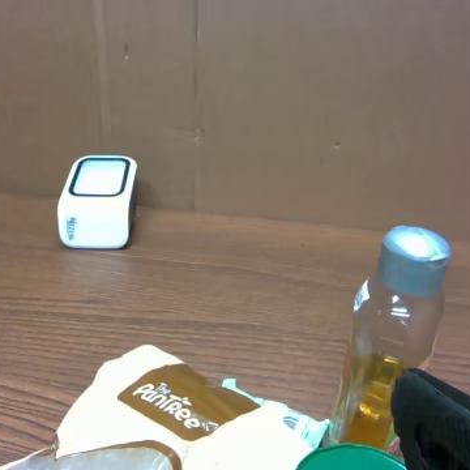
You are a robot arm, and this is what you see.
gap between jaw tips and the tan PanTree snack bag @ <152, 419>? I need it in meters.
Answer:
About 0.16 m.
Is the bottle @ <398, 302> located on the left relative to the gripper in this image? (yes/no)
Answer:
no
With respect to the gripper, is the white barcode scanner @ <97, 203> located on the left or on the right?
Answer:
From what I can see, left.
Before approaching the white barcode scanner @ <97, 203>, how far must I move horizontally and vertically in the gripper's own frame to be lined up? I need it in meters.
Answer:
Move the gripper 0.12 m left and 0.11 m down.
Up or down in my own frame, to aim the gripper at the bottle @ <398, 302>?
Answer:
In the gripper's frame, pointing straight at the bottle @ <398, 302> requires the gripper to move down.
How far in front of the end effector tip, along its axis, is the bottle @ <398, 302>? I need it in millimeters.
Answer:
Roughly 105 mm ahead of the tips.
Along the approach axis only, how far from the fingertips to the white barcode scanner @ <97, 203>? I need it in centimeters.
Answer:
Estimated 42 cm.
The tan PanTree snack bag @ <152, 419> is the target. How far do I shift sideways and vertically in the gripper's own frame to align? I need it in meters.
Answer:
To line the gripper up with the tan PanTree snack bag @ <152, 419> in its own frame, it should move 0.02 m left and 0.13 m down.
